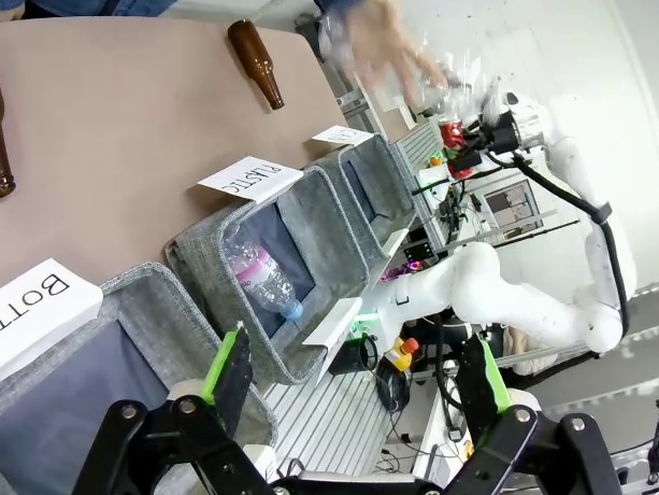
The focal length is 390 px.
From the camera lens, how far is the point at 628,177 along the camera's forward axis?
2238 mm

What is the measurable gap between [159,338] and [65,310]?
0.454ft

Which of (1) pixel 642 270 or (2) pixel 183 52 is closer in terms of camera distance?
(2) pixel 183 52

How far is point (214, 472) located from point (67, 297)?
0.889 feet

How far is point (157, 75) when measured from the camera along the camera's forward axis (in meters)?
0.503

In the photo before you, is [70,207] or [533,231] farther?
[533,231]

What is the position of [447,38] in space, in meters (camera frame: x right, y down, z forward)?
(0.822, -1.451, 2.358)

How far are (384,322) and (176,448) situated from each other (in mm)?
886

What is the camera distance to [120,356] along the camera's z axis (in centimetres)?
36.2

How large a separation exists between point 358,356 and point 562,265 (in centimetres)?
260.4

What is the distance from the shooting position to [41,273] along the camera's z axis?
291 mm

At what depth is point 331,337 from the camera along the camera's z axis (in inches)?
20.97

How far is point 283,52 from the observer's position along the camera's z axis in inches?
32.81

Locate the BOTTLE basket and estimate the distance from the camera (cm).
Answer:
[146,297], 36.8 cm

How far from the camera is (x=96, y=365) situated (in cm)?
33.5

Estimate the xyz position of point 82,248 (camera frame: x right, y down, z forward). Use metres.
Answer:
(-0.264, 0.000, 0.359)

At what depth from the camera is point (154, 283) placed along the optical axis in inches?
13.87
